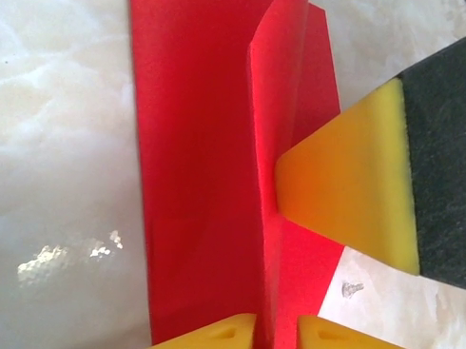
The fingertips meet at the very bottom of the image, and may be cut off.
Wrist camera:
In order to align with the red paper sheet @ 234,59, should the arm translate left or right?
Left for the red paper sheet @ 234,59.
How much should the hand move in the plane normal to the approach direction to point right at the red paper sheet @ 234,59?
The gripper should go 1.5 cm to the left and 5.8 cm up.
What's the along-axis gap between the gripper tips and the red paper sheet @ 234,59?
About 6.6 cm, forward only.
